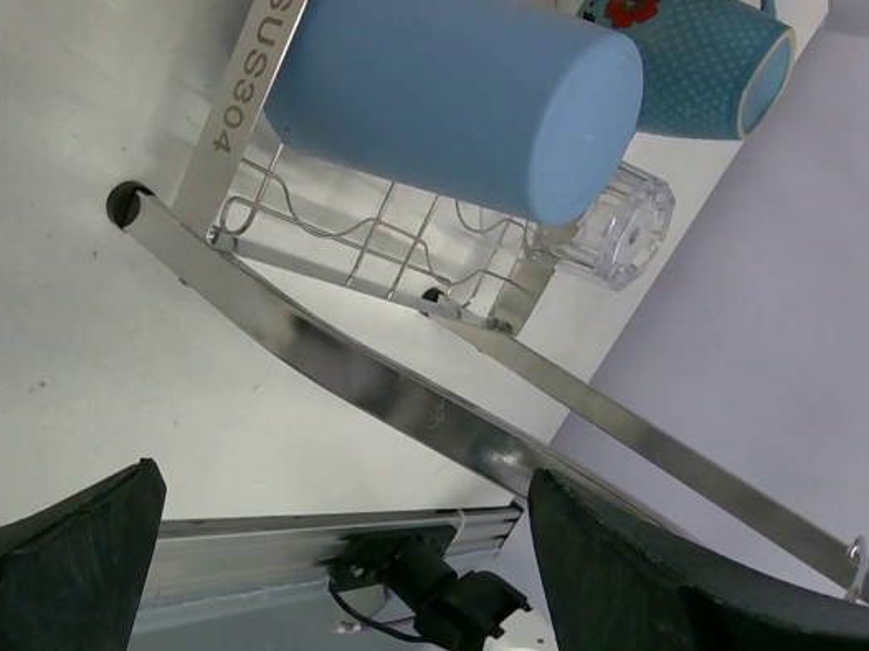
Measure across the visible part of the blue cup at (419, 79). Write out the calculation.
Actual size ≈ 12.5 cm
Edges: (294, 42), (628, 141)
Size in pixels = √((628 − 294)² + (141 − 42)²) = 348 px
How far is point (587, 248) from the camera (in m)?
0.37
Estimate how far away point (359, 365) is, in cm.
22.6
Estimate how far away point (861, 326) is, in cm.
72.0
